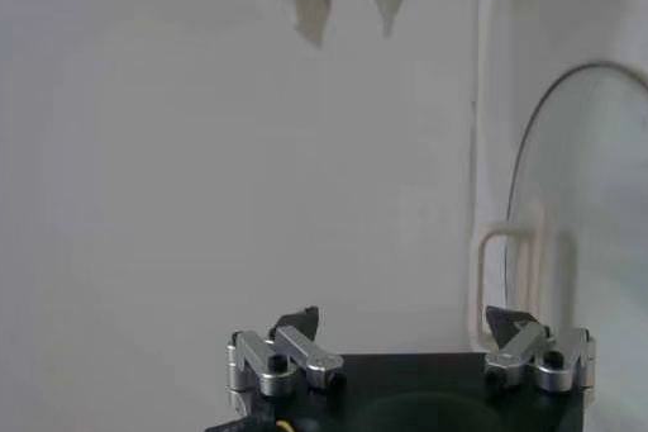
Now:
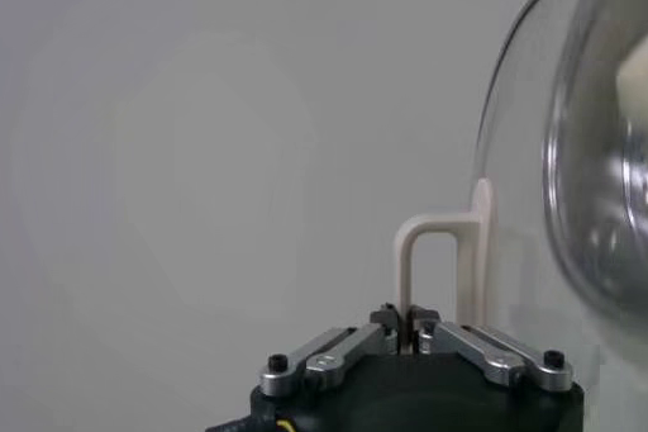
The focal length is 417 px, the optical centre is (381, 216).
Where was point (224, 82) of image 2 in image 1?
[85, 1]
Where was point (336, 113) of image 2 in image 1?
[184, 8]
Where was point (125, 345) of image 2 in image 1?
[57, 259]
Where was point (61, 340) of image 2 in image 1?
[2, 265]
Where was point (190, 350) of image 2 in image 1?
[112, 253]
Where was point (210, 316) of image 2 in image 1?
[122, 217]
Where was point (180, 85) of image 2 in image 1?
[48, 11]
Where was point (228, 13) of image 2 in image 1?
out of view
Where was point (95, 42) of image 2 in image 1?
out of view
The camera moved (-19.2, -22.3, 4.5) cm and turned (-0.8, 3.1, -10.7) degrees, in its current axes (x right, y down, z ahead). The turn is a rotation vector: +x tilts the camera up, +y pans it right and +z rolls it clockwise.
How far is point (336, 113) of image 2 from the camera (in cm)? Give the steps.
In image 1: (184, 8)
Lens distortion: small
With the camera's turn undone = (184, 8) rotated by (0.8, -3.1, 10.7) degrees = (199, -41)
Parallax in y = -41 - 113 = -154 px
Pixels from centre = -41 - 216 = -257 px
Depth = (focal length * move down - pixels from centre * move ahead) / parallax = (417 * (-22.3) - (-257) * 4.5) / (-154) = (-9299.1 - (-1156.5)) / (-154) = -8142.6 / (-154) = 52.9 cm
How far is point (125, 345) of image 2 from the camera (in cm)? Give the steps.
In image 1: (57, 259)
Lens distortion: small
With the camera's turn undone = (57, 259) rotated by (0.8, -3.1, 10.7) degrees = (17, 189)
Parallax in y = 189 - 345 = -156 px
Pixels from centre = 189 - 216 = -27 px
Depth = (focal length * move down - pixels from centre * move ahead) / parallax = (417 * (-22.3) - (-27) * 4.5) / (-156) = (-9299.1 - (-121.5)) / (-156) = -9177.6 / (-156) = 58.8 cm
